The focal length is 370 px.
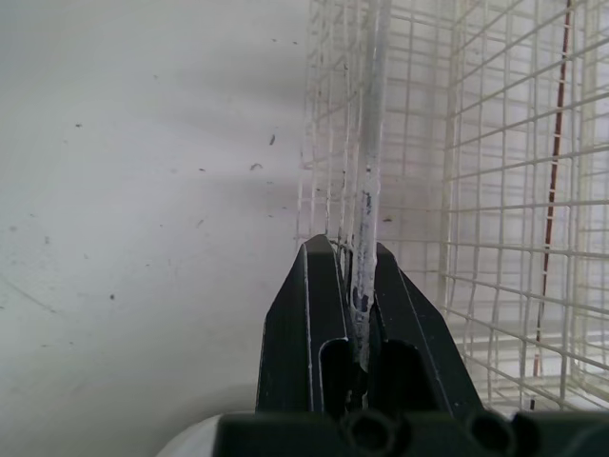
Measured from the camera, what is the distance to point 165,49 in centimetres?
18.4

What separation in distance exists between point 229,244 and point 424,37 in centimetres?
16.1

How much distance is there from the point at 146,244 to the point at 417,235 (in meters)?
0.144

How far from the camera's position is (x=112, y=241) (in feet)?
0.588

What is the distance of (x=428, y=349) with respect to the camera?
0.203 feet

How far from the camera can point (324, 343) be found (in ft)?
0.201

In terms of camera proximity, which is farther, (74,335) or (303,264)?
(74,335)

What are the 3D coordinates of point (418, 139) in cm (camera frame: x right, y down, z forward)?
(6.6, -5.0, 21.1)

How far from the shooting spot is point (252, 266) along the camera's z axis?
19.4 cm

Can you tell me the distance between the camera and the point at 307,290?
0.232ft

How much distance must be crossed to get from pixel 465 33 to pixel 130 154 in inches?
7.74

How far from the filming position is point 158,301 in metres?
0.184

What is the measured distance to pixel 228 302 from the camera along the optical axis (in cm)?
19.1

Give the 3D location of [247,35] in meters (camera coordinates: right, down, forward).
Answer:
(-0.028, -0.099, 0.192)

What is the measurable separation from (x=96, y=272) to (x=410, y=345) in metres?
0.164

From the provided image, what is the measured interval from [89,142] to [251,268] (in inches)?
3.89

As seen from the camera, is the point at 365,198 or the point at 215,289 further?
the point at 215,289

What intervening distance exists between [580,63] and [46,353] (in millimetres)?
306

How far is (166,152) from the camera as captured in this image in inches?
7.28

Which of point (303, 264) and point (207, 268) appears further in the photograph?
point (207, 268)

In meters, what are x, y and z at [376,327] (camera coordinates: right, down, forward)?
(0.013, 0.018, 0.067)
